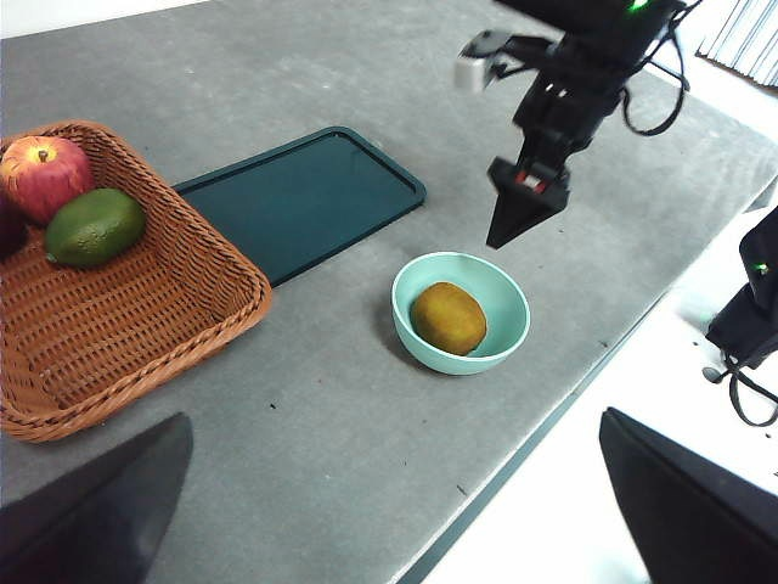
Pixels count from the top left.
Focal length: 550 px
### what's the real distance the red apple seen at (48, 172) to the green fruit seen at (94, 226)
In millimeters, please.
approx. 60 mm

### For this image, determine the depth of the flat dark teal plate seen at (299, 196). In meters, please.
approx. 0.595 m

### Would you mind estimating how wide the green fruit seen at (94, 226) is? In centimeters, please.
approx. 5.4 cm

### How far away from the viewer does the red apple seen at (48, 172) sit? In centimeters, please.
approx. 44.8 cm

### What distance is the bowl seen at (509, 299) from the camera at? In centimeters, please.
approx. 49.7 cm

